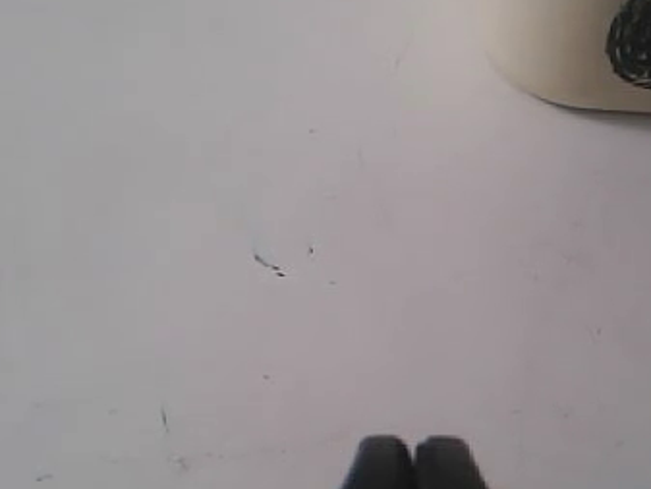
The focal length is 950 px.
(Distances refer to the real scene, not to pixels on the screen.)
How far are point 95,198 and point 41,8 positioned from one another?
13.5 cm

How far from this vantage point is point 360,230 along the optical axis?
0.342m

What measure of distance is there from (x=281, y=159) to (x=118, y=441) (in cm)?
13.9

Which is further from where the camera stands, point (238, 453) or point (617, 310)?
point (617, 310)

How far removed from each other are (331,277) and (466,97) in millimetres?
129

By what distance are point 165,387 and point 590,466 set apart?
0.126 metres

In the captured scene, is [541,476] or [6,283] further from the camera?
[6,283]

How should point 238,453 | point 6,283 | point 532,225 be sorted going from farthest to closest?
point 532,225
point 6,283
point 238,453

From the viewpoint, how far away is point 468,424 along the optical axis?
280mm

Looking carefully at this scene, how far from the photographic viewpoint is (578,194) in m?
0.366

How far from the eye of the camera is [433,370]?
29.5 cm

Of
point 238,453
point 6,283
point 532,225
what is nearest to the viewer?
point 238,453

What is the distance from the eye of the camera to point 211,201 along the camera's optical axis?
1.142 ft

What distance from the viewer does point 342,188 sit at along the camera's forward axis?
359mm

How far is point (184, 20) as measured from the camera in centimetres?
43.8

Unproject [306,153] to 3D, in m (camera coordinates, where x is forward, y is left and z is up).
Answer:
(0.373, 0.007, 0.036)

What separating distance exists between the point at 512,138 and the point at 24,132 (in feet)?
0.629

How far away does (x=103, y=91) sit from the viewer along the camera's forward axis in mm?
393

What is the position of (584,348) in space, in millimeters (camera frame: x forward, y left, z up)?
(306, -85, -34)

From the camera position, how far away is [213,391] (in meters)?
0.283

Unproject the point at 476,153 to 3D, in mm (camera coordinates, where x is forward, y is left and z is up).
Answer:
(381, -61, 37)

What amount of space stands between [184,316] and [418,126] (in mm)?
139

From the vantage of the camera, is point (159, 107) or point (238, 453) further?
point (159, 107)
